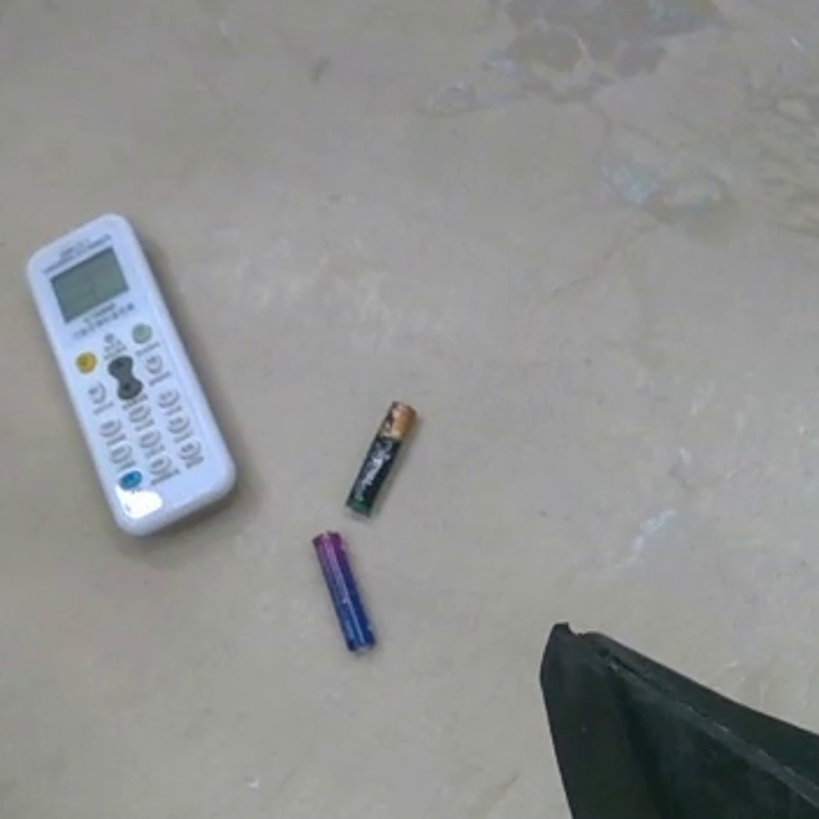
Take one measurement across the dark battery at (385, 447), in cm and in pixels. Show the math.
Physical span ≈ 4.4 cm
Edge pixels: (355, 511), (407, 404)
Span in the image = sqrt((407 - 355)^2 + (511 - 404)^2) = 119 px
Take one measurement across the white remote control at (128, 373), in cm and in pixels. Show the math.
Physical span ≈ 4.9 cm
Edge pixels: (71, 398), (184, 350)
Span in the image = sqrt((184 - 71)^2 + (398 - 350)^2) = 123 px
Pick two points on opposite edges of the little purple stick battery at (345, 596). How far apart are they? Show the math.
Physical span ≈ 4.4 cm
Edge pixels: (324, 532), (363, 649)
Span in the image = sqrt((363 - 324)^2 + (649 - 532)^2) = 123 px
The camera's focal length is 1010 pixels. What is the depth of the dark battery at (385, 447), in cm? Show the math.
Depth = focal length * physical span / span in the image = 1010 * 4.4 / 119 = 37.3 cm
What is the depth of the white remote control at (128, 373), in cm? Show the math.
Depth = focal length * physical span / span in the image = 1010 * 4.9 / 123 = 40.2 cm
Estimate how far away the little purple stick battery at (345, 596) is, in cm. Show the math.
Depth = focal length * physical span / span in the image = 1010 * 4.4 / 123 = 36.1 cm
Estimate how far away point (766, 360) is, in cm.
35.2
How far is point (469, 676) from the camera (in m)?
0.35
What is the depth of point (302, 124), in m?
0.43
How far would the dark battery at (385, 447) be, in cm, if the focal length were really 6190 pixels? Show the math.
Depth = focal length * physical span / span in the image = 6190 * 4.4 / 119 = 228.9 cm
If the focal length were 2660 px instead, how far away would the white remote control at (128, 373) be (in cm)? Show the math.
Depth = focal length * physical span / span in the image = 2660 * 4.9 / 123 = 106.0 cm
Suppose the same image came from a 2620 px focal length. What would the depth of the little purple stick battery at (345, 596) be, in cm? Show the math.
Depth = focal length * physical span / span in the image = 2620 * 4.4 / 123 = 93.7 cm
